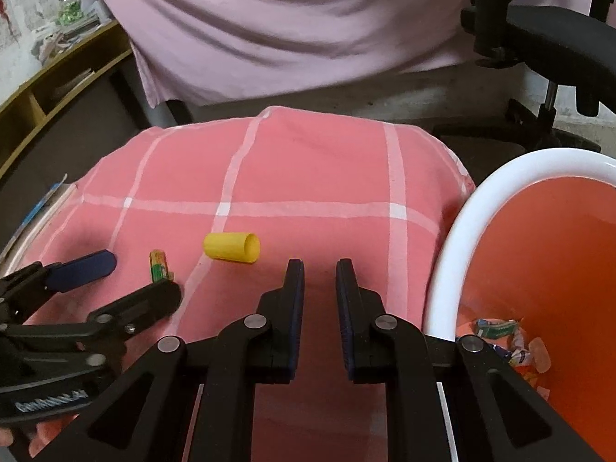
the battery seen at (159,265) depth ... 14.9 centimeters
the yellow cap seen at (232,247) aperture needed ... 1.6 centimeters
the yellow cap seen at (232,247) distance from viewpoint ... 13.9 centimeters
